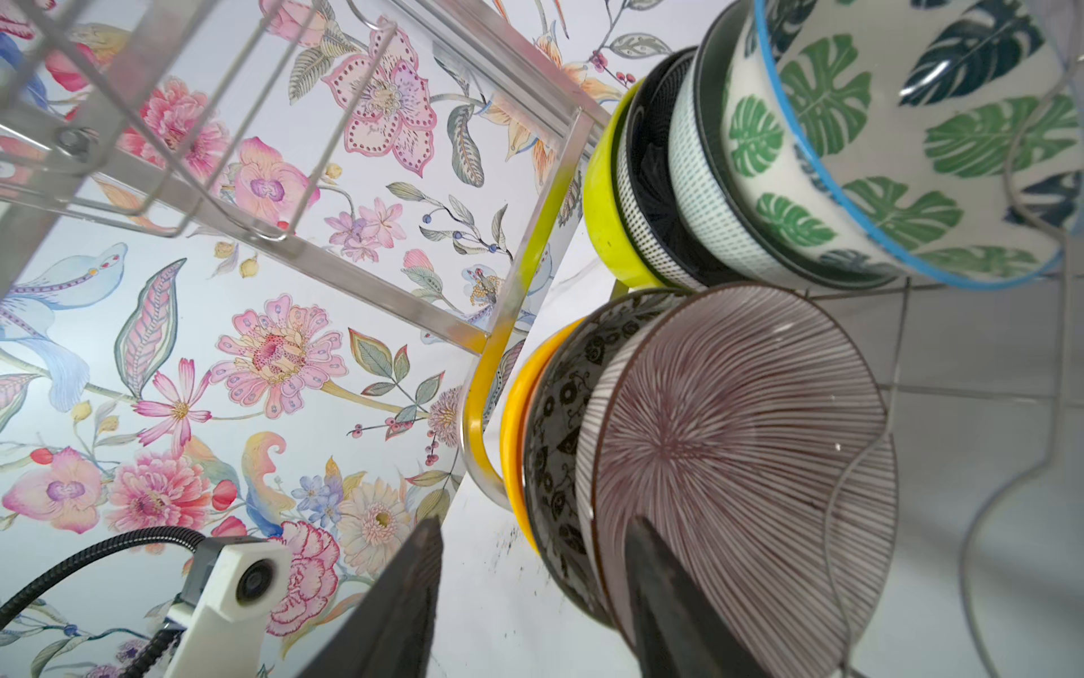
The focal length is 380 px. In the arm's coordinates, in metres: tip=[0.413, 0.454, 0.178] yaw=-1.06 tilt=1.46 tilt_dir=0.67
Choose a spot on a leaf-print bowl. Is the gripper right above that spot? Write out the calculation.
Leaf-print bowl: at (875, 114)
Going straight down, the gripper lands at: (760, 618)
Offset right in the picture ≈ 0.139 m
Offset up in the picture ≈ 0.129 m
Picture right, in the arm's axes = (cos(yaw), sin(yaw)) = (cos(-1.06), sin(-1.06)) = (0.489, -0.872)
Picture up, in the arm's axes = (-sin(yaw), cos(yaw)) = (0.872, 0.489)
Move = offset right × picture right + offset up × picture up = 0.139 × (0.489, -0.872) + 0.129 × (0.872, 0.489) = (0.180, -0.058) m
Goal = tip + move = (0.413, 0.454) + (0.180, -0.058) = (0.593, 0.396) m
Distance to move = √(0.180² + (-0.058)²) = 0.189 m
Lined up (within 0.02 m)? 0.189 ≥ 0.02, so no
